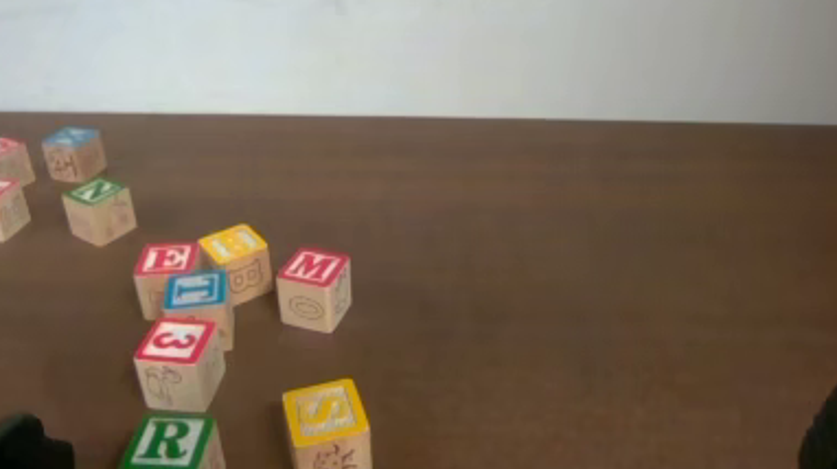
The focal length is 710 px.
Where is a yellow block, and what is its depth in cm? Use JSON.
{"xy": [325, 410], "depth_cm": 28.9}
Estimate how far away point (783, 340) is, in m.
0.37
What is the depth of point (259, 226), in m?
0.47
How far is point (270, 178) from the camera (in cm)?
53.2
